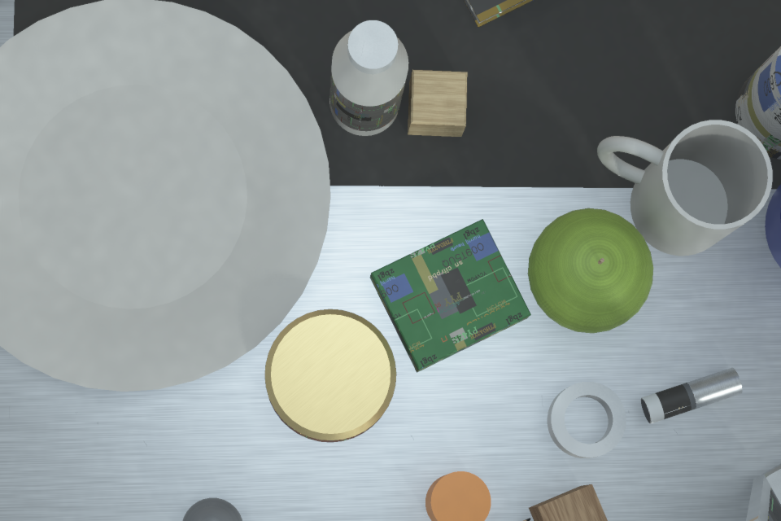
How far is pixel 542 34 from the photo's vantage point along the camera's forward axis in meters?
1.241

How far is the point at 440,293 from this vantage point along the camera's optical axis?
118.6cm

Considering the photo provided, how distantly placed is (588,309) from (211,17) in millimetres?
319

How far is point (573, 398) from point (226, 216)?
0.260m

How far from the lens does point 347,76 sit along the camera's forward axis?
1111mm

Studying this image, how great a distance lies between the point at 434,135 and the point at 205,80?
0.158 m

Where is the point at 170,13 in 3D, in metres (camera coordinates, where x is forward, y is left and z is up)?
(1.213, 0.147, 0.165)

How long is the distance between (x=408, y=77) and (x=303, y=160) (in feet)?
0.313

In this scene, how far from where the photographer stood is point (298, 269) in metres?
1.192

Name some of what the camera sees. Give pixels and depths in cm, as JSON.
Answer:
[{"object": "cylinder", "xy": [458, 498], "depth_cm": 114.0}, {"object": "box", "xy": [450, 295], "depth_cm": 118.6}]

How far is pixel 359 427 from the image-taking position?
3.813 ft

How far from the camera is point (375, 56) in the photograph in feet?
3.550

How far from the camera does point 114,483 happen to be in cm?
118.3

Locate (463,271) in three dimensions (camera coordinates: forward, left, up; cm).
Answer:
(118.9, -4.8, -0.7)

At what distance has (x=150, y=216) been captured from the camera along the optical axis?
1206 mm
